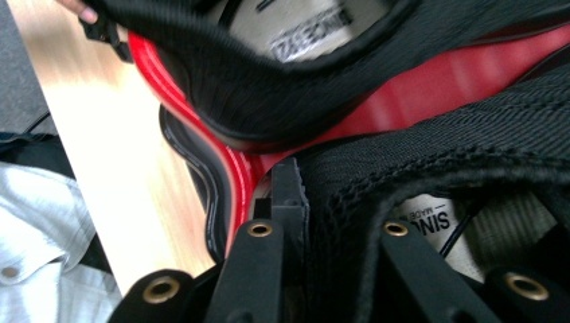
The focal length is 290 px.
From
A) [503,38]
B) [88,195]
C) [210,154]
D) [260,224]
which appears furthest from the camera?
[88,195]

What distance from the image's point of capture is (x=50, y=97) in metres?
0.420

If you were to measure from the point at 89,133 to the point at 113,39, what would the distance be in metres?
0.155

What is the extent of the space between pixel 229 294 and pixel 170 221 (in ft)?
1.438

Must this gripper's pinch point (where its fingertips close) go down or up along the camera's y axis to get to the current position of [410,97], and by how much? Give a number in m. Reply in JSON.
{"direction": "up", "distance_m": 0.044}

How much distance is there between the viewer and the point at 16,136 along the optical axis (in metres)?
0.472

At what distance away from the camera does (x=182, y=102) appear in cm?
17.2

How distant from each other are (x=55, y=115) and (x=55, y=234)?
173 millimetres

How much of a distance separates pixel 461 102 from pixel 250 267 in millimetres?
164

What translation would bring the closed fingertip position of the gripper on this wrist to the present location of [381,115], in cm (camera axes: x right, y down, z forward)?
(4.8, -3.4, 6.1)

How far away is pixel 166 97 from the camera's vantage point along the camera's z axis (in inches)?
6.74

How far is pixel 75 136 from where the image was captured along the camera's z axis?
424 mm

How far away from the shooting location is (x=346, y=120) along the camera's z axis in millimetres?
174

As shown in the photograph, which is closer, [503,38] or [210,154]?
[503,38]

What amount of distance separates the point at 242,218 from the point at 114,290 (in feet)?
1.403

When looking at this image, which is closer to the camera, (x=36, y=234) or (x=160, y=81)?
(x=160, y=81)

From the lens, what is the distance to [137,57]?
0.164 metres

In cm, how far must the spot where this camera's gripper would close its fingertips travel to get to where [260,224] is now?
4.2

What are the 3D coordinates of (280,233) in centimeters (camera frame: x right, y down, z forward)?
(-0.1, 1.8, 7.1)

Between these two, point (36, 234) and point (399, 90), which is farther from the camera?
point (36, 234)

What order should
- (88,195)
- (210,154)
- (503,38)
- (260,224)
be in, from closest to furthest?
(260,224) → (503,38) → (210,154) → (88,195)

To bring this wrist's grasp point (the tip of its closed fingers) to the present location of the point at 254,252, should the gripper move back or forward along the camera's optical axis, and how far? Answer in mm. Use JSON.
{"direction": "back", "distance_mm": 47}

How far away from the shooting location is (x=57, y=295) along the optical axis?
40.1 cm

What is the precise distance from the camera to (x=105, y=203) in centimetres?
42.8

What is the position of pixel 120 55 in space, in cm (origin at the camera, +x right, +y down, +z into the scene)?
(-21.5, -13.8, 38.1)

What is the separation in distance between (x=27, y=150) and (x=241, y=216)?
0.481m

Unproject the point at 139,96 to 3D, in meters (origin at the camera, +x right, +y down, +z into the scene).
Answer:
(-0.228, -0.102, 0.457)
